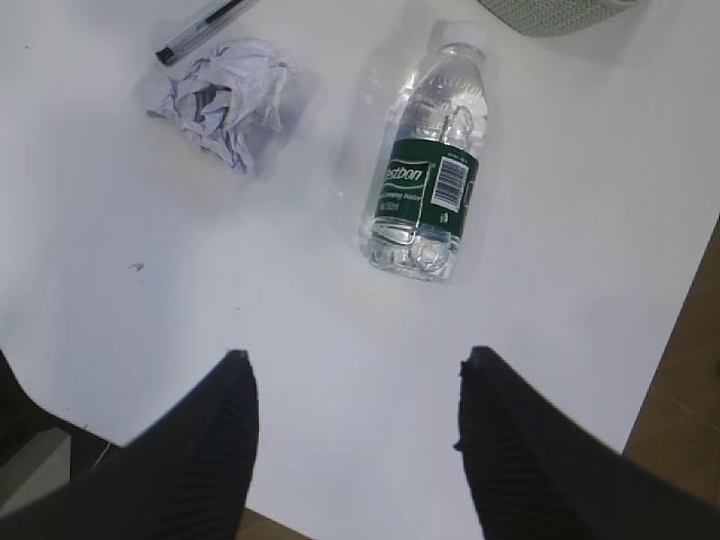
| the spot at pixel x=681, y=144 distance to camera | 48.5cm |
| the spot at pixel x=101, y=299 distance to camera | 33.7cm |
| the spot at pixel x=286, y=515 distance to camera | 36.3cm |
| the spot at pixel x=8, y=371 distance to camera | 32.8cm |
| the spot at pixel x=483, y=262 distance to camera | 41.9cm |
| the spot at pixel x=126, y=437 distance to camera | 33.7cm |
